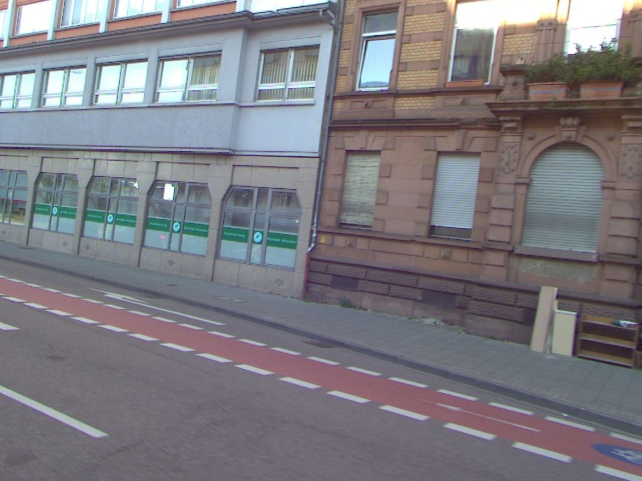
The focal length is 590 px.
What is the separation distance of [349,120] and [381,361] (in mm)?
8068

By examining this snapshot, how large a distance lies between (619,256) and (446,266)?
12.8 feet

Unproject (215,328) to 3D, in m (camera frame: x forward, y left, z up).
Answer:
(11.05, 2.01, -1.62)

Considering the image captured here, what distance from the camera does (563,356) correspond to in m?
12.0

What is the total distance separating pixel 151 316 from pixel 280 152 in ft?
24.7

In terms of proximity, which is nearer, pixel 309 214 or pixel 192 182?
pixel 309 214

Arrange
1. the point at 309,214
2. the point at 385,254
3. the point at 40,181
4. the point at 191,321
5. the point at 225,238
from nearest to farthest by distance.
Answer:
1. the point at 191,321
2. the point at 385,254
3. the point at 309,214
4. the point at 225,238
5. the point at 40,181

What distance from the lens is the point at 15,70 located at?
24.3 meters

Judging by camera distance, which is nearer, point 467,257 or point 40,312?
point 40,312

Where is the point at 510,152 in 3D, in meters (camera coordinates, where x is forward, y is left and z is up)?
(13.26, -4.06, 1.86)

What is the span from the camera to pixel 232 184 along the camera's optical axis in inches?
725

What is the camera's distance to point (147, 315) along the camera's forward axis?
11342 mm

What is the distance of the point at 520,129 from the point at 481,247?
2.75m

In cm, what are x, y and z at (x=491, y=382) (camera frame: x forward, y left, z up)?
(917, -253, -205)

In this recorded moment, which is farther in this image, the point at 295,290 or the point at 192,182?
the point at 192,182

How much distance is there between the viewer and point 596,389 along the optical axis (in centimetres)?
950

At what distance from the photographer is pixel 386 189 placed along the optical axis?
1586 centimetres

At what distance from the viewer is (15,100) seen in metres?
24.4

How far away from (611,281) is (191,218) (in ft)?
42.3

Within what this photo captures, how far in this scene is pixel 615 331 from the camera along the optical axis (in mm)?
11869

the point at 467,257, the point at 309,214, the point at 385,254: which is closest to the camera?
the point at 467,257

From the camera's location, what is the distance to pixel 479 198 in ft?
48.0

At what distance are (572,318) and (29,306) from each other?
10.2 meters
